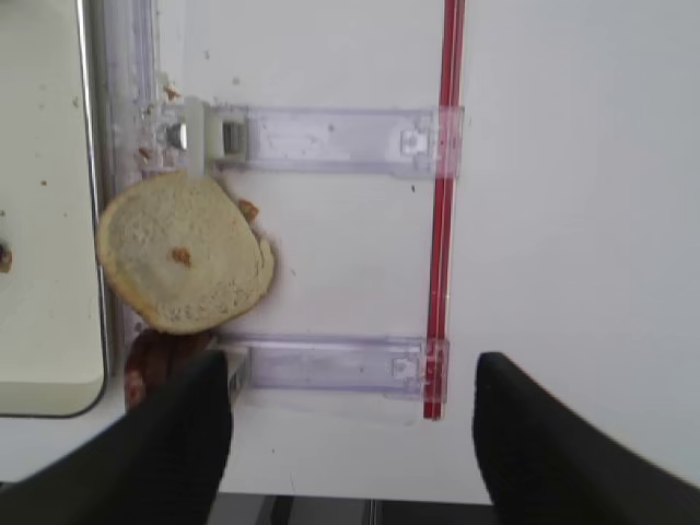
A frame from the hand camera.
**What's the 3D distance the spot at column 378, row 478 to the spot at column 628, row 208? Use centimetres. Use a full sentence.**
A straight line from the spot at column 378, row 478 to the spot at column 628, row 208 would be 21.5 centimetres long.

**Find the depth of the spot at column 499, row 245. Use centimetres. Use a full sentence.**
The spot at column 499, row 245 lies at roughly 30.1 centimetres from the camera.

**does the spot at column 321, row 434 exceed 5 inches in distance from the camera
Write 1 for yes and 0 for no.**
1

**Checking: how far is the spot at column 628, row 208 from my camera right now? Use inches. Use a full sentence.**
From where the picture was taken, the spot at column 628, row 208 is about 11.6 inches away.

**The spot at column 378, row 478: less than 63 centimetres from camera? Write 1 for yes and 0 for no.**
1

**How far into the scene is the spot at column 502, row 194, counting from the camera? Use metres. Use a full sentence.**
From the lens, the spot at column 502, row 194 is about 0.296 metres away.

